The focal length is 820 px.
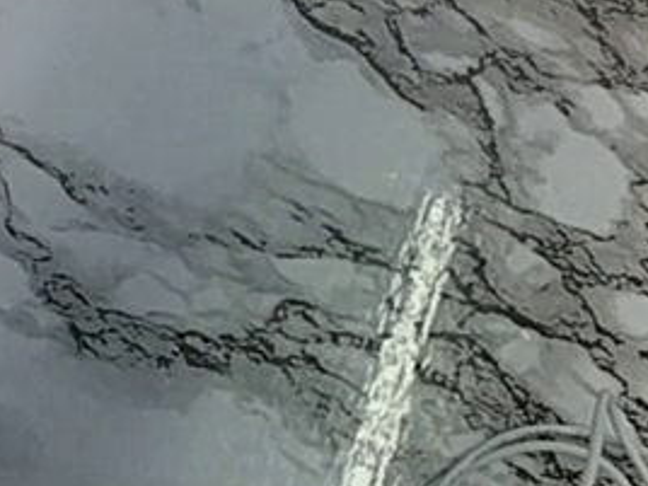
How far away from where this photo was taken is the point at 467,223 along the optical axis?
5.99 inches

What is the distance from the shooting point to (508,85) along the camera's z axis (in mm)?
161

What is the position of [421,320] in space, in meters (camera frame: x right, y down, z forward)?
(0.018, 0.014, 0.146)

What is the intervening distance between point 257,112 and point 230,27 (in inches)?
0.74

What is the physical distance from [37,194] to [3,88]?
0.075ft

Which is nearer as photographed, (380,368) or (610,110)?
(380,368)

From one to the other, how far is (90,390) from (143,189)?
37 mm

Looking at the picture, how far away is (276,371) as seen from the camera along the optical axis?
14.0 centimetres

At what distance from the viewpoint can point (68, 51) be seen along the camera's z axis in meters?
0.149

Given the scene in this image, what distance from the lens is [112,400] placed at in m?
0.134

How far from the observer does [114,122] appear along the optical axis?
14.7 centimetres

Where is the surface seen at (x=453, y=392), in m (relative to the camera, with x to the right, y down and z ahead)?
(0.023, 0.027, 0.143)

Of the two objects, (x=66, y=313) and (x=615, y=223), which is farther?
(x=615, y=223)

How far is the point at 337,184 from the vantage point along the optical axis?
150 mm

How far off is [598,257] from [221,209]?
0.241ft

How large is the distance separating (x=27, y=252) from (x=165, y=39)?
0.048m

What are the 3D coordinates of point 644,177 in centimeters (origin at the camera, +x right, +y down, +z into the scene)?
(6.7, -1.4, 16.1)

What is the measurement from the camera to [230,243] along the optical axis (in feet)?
0.474

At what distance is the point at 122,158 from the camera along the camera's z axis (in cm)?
14.6

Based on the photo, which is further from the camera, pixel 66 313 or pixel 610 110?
pixel 610 110
